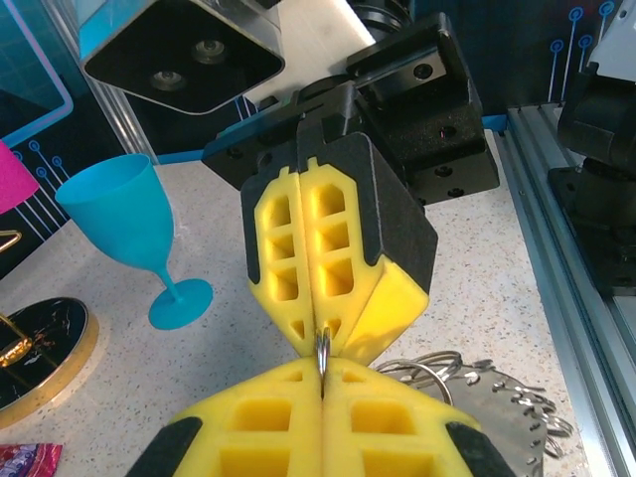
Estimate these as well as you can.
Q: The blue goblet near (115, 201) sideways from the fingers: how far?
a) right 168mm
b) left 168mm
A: b) left 168mm
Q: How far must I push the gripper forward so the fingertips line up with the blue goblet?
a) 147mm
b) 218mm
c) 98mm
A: b) 218mm
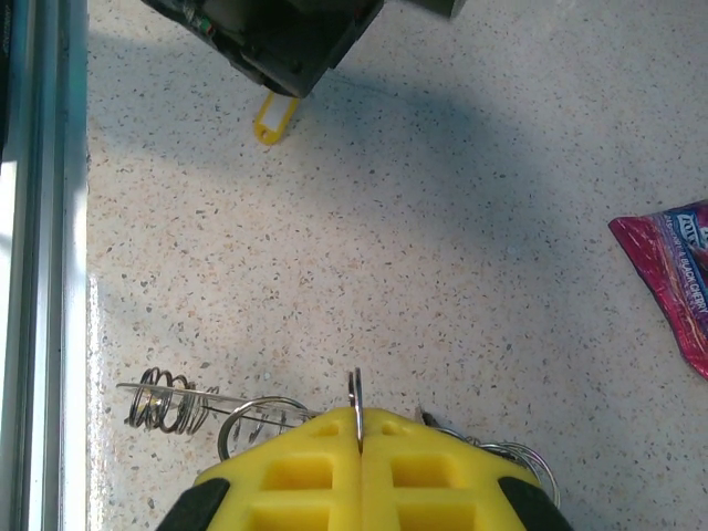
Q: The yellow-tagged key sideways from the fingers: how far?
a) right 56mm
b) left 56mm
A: b) left 56mm
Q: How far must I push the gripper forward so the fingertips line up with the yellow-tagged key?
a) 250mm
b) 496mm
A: a) 250mm
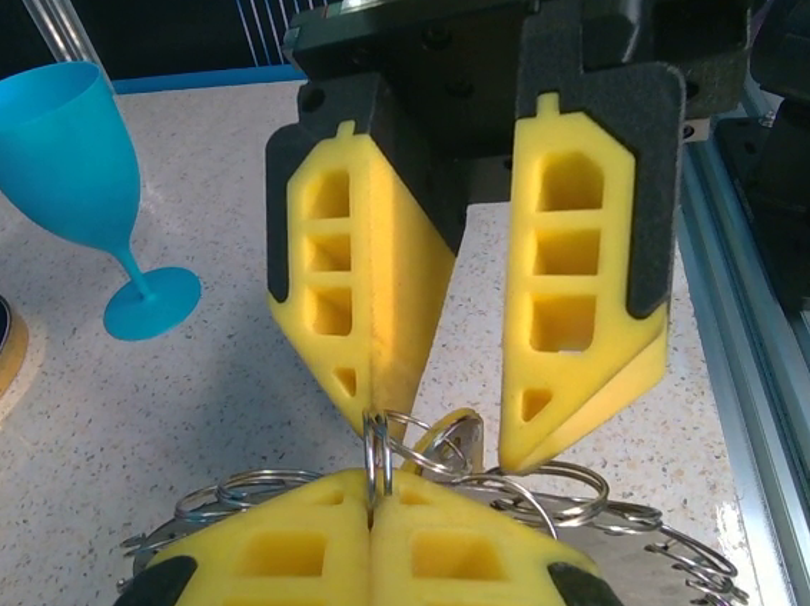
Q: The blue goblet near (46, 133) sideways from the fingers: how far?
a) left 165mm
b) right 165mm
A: a) left 165mm
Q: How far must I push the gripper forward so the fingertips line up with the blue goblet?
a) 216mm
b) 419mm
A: a) 216mm
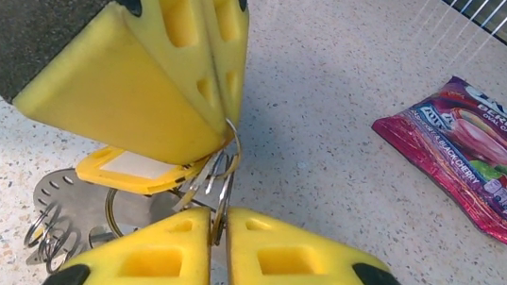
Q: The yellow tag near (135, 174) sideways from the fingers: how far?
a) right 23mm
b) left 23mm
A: b) left 23mm
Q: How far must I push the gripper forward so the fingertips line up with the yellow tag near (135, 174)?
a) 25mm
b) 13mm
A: b) 13mm
